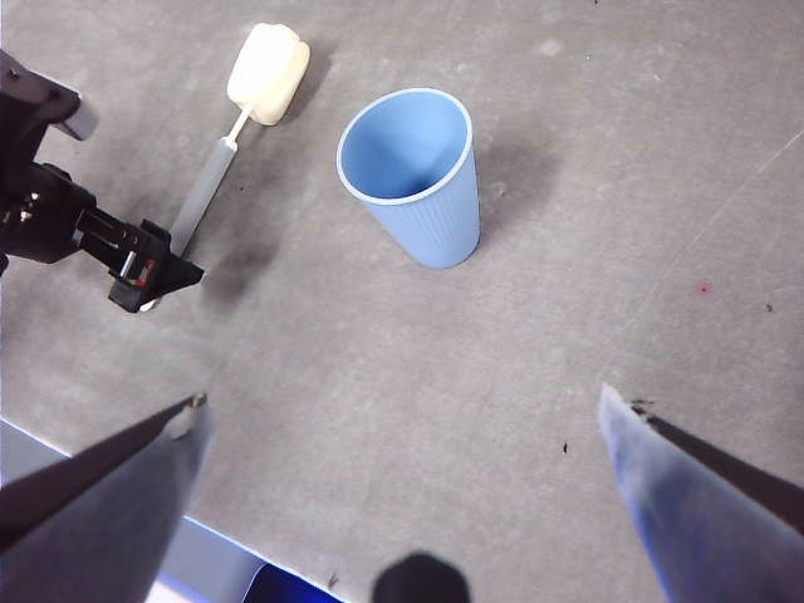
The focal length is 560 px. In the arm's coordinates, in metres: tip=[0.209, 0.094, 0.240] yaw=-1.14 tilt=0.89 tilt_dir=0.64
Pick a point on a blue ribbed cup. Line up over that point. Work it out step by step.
Blue ribbed cup: pixel (406, 160)
Going straight down, the gripper lands at: (502, 529)
Gap right in the picture ≈ -0.042 m
Gap up in the picture ≈ 0.221 m
Picture right, in the arm's axes = (cos(yaw), sin(yaw)) = (cos(-1.14), sin(-1.14)) = (0.418, -0.909)
Picture up, in the arm's axes = (-sin(yaw), cos(yaw)) = (0.909, 0.418)
Move = gap right * picture right + gap up * picture up = -0.042 * (0.418, -0.909) + 0.221 * (0.909, 0.418) = (0.183, 0.131) m
Goal = tip + move = (0.209, 0.094) + (0.183, 0.131) = (0.392, 0.225) m
Length of the move = sqrt(0.183^2 + 0.131^2) = 0.225 m
Lined up before moving (within 0.02 m)? 0.225 >= 0.02, so no
